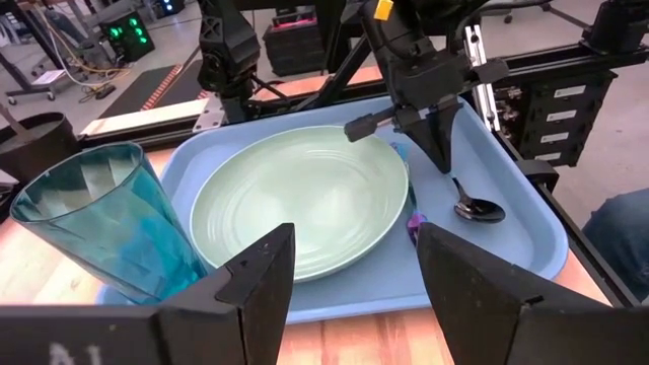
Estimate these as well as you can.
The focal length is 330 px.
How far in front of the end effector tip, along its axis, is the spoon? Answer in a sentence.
The axial distance from the jaws to the spoon is 202 millimeters.
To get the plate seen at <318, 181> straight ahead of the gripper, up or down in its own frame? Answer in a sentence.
In the end effector's frame, the vertical direction toward the plate seen at <318, 181> is down.
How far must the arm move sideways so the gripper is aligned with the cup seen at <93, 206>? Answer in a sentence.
The side-to-side move that centers the gripper on the cup seen at <93, 206> is 160 millimeters left.
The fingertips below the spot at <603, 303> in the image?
No.
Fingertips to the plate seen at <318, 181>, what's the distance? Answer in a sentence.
The Euclidean distance from the gripper fingertips to the plate is 309 millimeters.
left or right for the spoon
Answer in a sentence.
To center on the spoon, the arm must translate right.
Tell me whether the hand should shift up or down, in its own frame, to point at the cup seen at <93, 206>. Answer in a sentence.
In the gripper frame, pointing straight at the cup seen at <93, 206> requires the gripper to move down.
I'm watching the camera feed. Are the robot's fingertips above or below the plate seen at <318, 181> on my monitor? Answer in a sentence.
In the photo, the robot's fingertips are below the plate seen at <318, 181>.
